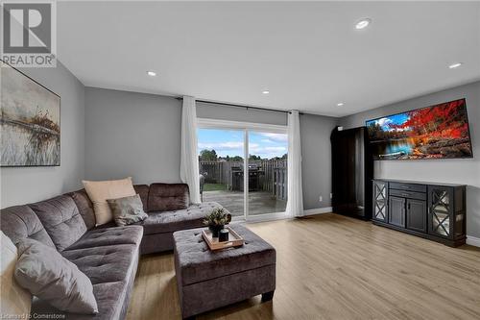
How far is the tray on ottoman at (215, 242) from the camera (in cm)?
181.2
